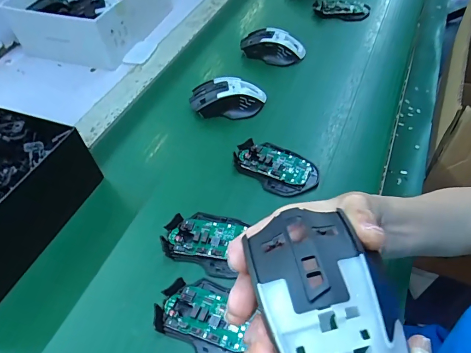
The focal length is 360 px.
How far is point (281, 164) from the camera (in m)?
0.47
